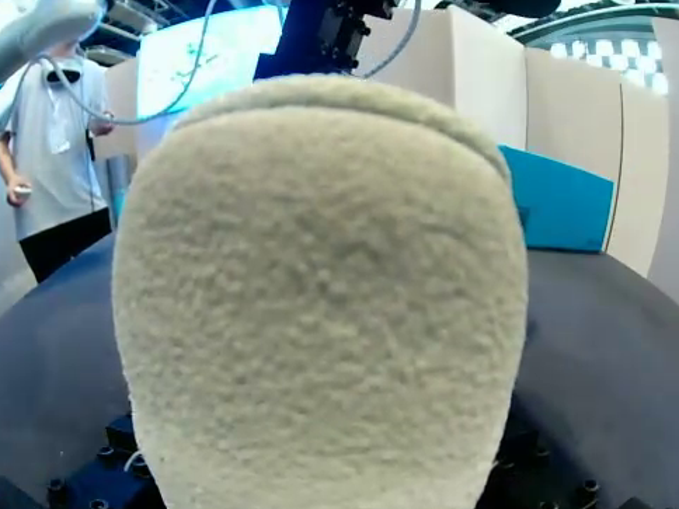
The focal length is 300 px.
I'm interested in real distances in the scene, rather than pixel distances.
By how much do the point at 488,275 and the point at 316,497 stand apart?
0.044 metres

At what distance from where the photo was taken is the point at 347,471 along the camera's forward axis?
37 millimetres

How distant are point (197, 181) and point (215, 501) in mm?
54

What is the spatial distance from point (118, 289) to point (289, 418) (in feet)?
0.119

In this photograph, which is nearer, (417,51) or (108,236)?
(108,236)

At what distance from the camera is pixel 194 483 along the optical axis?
1.43 inches

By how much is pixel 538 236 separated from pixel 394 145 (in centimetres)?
44.6

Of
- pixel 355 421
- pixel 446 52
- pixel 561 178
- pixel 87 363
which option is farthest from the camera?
pixel 446 52

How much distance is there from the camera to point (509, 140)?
1706 mm

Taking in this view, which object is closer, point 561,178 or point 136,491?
point 136,491

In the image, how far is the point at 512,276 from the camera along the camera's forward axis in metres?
0.042

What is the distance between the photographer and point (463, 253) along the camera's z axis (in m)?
0.039

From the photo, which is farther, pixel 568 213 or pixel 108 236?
pixel 108 236

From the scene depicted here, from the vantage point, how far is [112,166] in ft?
5.745

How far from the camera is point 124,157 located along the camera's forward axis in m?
1.769

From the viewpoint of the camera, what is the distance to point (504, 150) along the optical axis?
32.4 centimetres

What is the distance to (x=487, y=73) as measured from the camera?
4.757ft

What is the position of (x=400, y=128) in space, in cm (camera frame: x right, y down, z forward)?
(0.9, -1.9, 4.0)

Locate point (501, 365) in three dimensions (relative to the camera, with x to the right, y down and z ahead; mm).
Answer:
(28, 18, 42)

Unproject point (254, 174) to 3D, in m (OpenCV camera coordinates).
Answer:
(-0.011, -0.011, 0.037)

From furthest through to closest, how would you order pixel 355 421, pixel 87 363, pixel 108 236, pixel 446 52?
pixel 446 52 > pixel 108 236 > pixel 87 363 > pixel 355 421

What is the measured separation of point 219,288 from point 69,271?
17.25 inches
